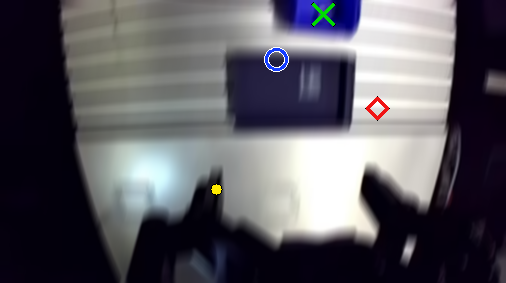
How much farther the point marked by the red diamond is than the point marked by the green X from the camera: 6.9 centimetres.
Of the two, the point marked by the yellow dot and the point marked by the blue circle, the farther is the point marked by the blue circle.
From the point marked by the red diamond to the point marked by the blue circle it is 21.9 centimetres.
